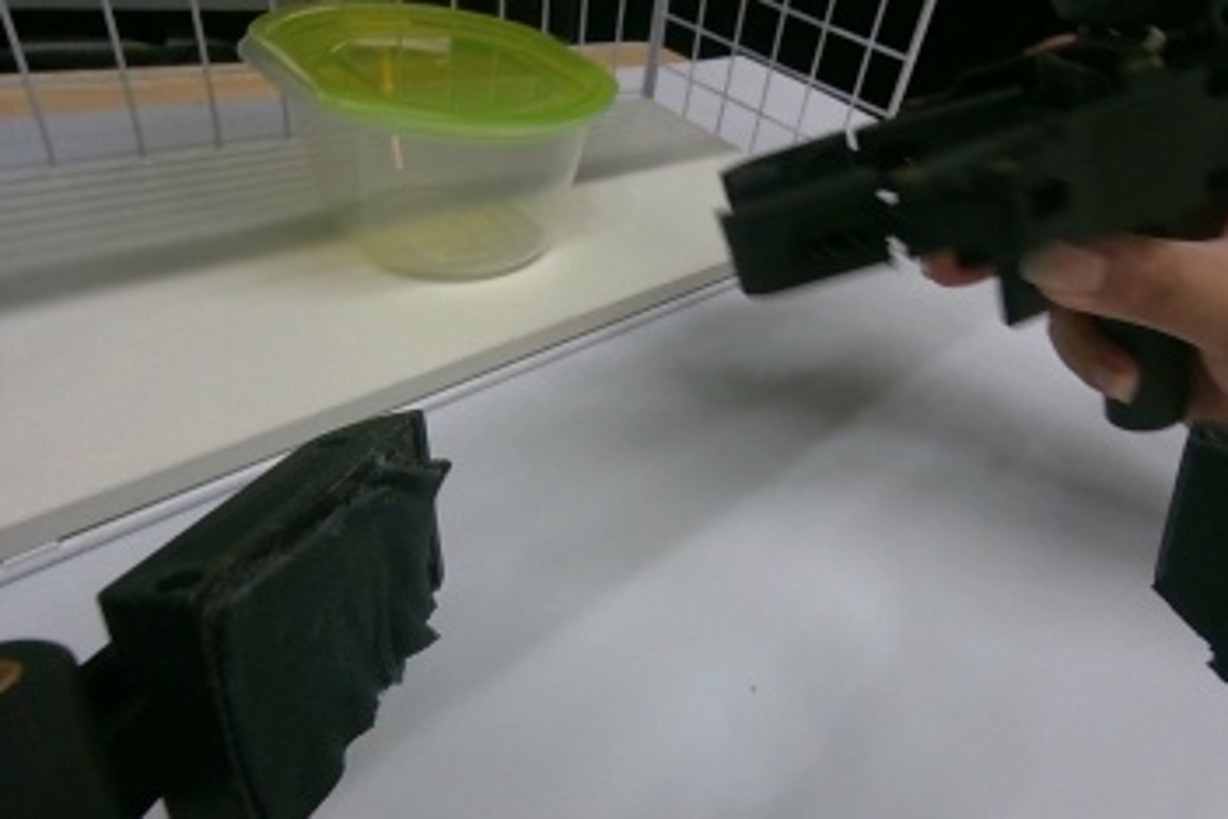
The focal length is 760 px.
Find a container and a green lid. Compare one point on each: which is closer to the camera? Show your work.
Container: at (446, 211), depth ≈ 24.1 cm
Green lid: at (414, 68), depth ≈ 27.0 cm
Compare the depths: 24.1 < 27.0
Closer to the camera: container
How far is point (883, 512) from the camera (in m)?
0.24
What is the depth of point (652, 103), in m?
0.44
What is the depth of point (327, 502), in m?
0.07
